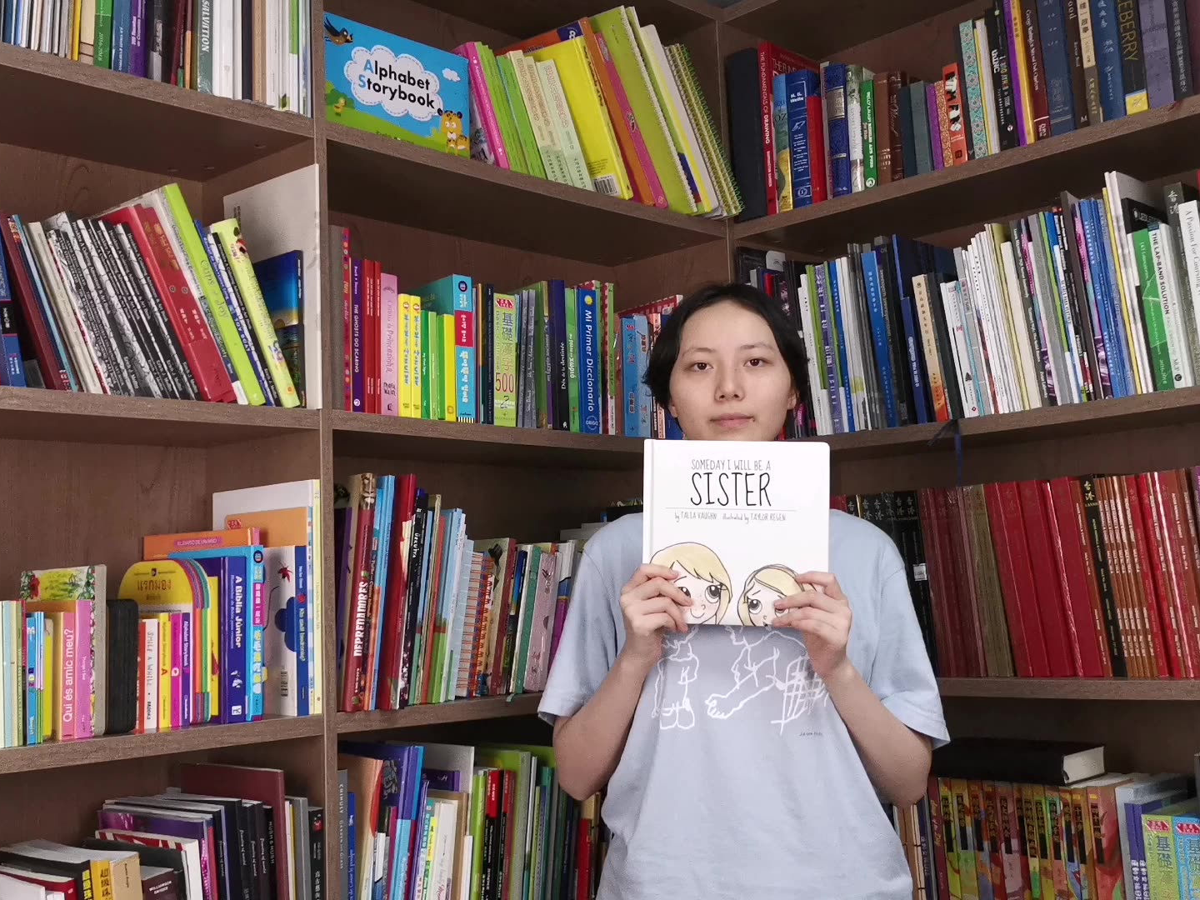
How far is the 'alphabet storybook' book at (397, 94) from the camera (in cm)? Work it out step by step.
Endpoints: (325, 14), (469, 156)
True size: about 32.6 cm
Size in pixels = sqrt((469 - 325)^2 + (156 - 14)^2) = 202 px
Focal length: about 1330 px
Distance from the camera = focal length * true size / size in pixels = 1330 * 32.6 / 202 = 214.6 cm
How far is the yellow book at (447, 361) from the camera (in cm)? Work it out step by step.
Endpoints: (448, 314), (451, 422)
True size: about 17.3 cm
Size in pixels = sqrt((451 - 448)^2 + (422 - 314)^2) = 108 px
Distance from the camera = focal length * true size / size in pixels = 1330 * 17.3 / 108 = 213.0 cm
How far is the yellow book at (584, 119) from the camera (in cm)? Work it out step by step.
Endpoints: (554, 44), (608, 195)
True size: about 28.9 cm
Size in pixels = sqrt((608 - 554)^2 + (195 - 44)^2) = 160 px
Distance from the camera = focal length * true size / size in pixels = 1330 * 28.9 / 160 = 240.2 cm
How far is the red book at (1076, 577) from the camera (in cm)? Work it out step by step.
Endpoints: (1059, 478), (1093, 678)
True size: about 30.8 cm
Size in pixels = sqrt((1093 - 1059)^2 + (678 - 478)^2) = 203 px
Distance from the camera = focal length * true size / size in pixels = 1330 * 30.8 / 203 = 201.8 cm
